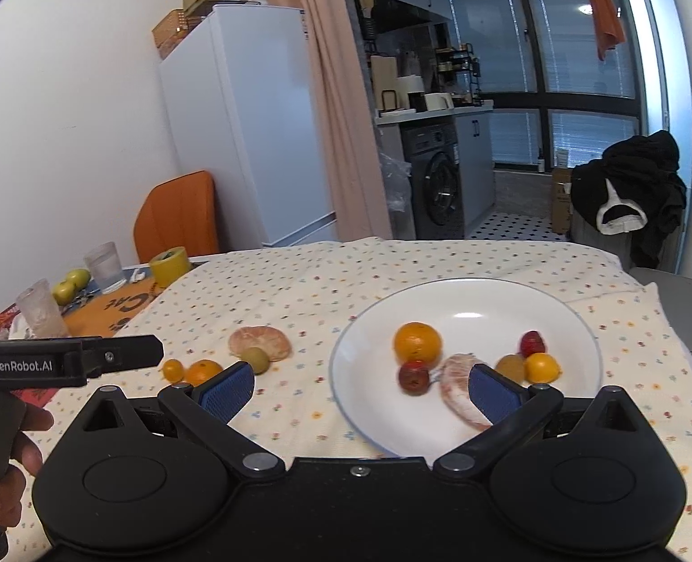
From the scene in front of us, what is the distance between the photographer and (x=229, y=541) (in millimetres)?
36

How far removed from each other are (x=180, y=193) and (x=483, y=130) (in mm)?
2117

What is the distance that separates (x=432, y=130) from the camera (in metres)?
1.677

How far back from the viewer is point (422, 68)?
7.582ft

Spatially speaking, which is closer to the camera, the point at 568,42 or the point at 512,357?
the point at 512,357

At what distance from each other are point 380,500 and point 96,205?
146.0 cm

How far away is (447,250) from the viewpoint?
467mm

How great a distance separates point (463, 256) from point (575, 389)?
0.924 feet

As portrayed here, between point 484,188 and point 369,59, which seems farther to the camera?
point 484,188

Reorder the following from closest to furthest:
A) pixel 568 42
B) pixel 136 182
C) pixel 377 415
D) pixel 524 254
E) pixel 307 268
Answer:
1. pixel 377 415
2. pixel 524 254
3. pixel 307 268
4. pixel 136 182
5. pixel 568 42

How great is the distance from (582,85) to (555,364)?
102.95 inches

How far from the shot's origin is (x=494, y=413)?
0.327 feet

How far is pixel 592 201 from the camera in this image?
2.732 ft

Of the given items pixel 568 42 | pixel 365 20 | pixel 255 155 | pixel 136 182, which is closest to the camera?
pixel 255 155

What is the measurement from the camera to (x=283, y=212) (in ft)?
3.681

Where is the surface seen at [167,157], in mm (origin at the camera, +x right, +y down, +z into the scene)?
(-776, -536, 1235)

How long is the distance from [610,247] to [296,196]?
1103mm

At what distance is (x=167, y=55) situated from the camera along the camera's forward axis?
3.291ft

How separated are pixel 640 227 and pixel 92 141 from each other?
1.971 m

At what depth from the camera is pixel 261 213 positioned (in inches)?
41.54

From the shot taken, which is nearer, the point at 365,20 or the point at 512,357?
the point at 512,357

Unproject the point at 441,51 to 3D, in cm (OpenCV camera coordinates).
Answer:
(75.1, -187.6, 218.9)

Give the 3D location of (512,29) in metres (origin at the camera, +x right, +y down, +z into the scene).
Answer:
(1.270, -1.988, 1.826)
